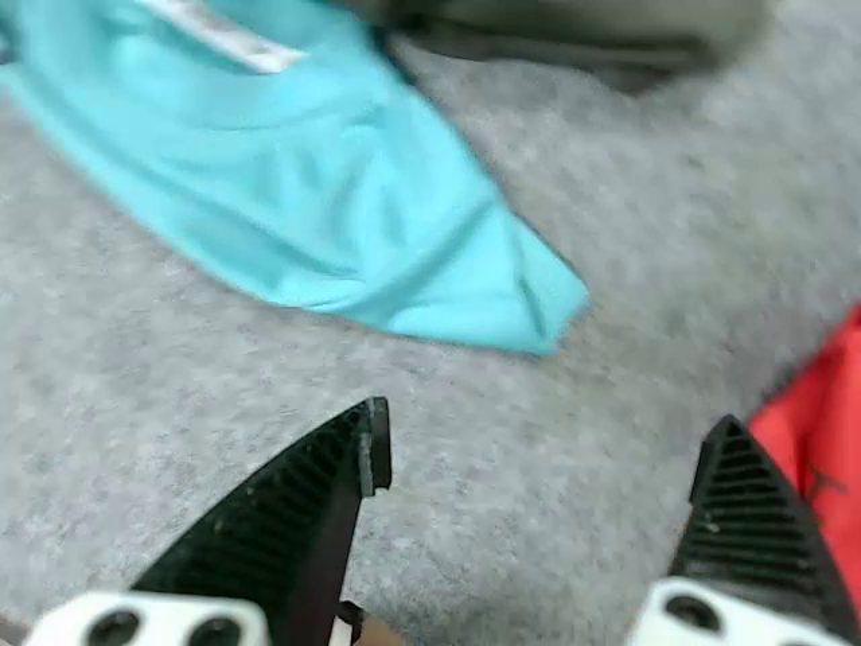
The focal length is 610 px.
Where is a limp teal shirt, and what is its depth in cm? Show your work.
Location: (337, 216)
Opposite edges: (207, 269), (371, 48)
Span in pixels = √((371 - 207)² + (269 - 48)²) = 275 px
Actual span ≈ 8.9 cm
Distance from the camera = focal length × actual span / span in pixels = 610 × 8.9 / 275 = 19.7 cm
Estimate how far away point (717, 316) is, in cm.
22.7
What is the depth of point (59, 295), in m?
0.224
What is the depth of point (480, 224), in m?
0.204
